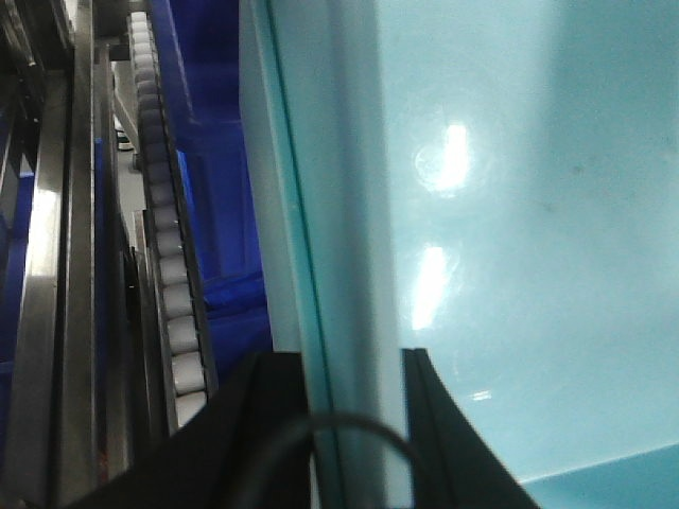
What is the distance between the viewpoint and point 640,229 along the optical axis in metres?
0.212

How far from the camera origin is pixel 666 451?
0.217 meters

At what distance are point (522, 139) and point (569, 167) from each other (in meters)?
0.024

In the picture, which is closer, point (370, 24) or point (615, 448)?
point (370, 24)

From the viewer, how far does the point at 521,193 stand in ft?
0.648

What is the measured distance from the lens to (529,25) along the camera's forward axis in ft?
0.619

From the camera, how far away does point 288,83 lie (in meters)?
0.112

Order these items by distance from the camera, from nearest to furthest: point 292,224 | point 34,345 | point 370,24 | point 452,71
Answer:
1. point 370,24
2. point 292,224
3. point 452,71
4. point 34,345

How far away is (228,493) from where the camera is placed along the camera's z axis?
0.068 meters

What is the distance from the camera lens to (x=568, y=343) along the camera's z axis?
0.204m

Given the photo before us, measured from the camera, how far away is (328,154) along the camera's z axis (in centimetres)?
9.2

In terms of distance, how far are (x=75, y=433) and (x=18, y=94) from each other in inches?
16.46

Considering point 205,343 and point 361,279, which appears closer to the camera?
point 361,279

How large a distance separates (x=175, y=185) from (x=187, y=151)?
0.079 meters

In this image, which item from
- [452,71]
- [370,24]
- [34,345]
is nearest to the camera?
[370,24]

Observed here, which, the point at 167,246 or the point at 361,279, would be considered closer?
the point at 361,279

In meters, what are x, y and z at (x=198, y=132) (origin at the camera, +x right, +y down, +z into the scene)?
(-0.105, -0.082, 0.432)

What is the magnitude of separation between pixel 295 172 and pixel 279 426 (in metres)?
0.052

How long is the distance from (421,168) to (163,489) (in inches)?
5.61

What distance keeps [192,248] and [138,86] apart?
311mm

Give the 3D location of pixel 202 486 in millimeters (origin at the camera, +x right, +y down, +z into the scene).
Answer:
(-15, 32, 65)

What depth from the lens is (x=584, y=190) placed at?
0.206 meters

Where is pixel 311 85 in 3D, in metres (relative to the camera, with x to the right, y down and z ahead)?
(-0.003, -0.027, 0.097)
